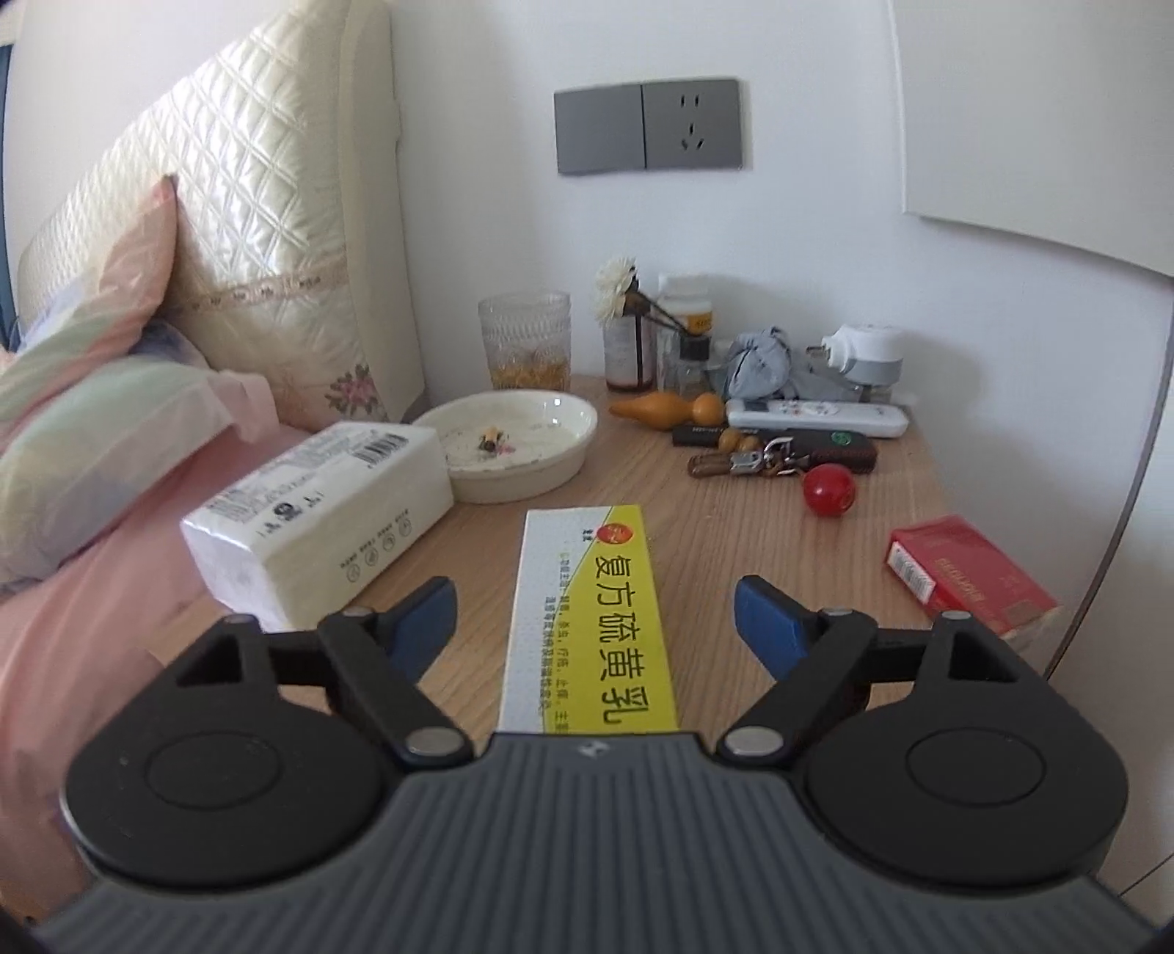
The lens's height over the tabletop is 17 centimetres.
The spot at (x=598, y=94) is 28 centimetres above the tabletop.
